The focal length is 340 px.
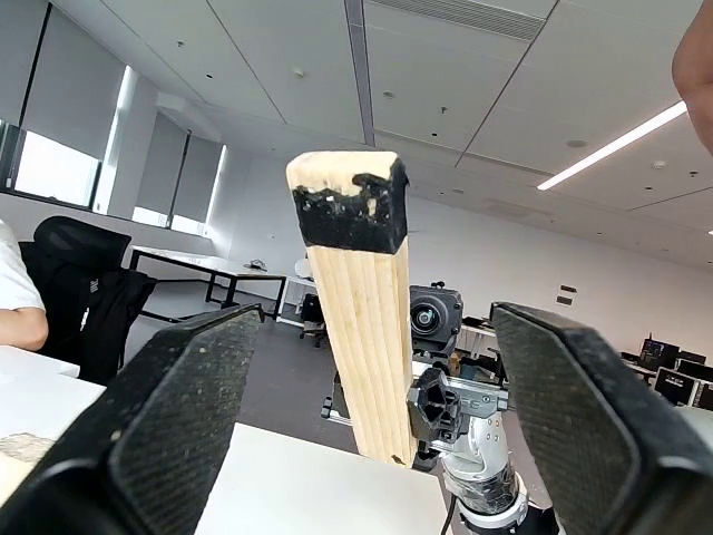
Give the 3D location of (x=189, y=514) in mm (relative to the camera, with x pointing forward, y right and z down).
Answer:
(63, -33, 42)

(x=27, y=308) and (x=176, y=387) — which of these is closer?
(x=176, y=387)

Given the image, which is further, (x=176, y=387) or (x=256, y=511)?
(x=256, y=511)

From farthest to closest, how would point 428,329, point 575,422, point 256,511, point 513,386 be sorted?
point 256,511
point 428,329
point 513,386
point 575,422

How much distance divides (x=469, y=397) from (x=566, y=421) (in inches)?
8.48

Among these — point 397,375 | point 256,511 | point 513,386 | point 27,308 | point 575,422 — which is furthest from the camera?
point 27,308

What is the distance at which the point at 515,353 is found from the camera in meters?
0.086

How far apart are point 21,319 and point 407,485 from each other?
0.924m

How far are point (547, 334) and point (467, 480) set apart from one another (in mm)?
309

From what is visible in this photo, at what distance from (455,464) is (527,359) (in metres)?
0.279

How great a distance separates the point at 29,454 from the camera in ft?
1.406

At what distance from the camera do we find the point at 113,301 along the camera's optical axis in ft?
3.395

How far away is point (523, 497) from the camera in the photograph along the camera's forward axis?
35.3 centimetres

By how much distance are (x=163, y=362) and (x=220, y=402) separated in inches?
0.73

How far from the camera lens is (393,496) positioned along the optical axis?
54.8cm

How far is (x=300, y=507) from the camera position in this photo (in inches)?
18.58

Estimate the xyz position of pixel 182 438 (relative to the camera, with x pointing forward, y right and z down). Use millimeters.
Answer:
(61, -33, 27)

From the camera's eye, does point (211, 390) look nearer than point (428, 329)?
Yes

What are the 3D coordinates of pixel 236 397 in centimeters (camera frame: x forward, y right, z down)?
(8.4, -3.2, 2.7)

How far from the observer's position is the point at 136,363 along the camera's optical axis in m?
0.061

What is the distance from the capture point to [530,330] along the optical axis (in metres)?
0.078

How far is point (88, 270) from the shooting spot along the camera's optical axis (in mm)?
1015

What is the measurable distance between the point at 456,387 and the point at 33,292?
1055mm
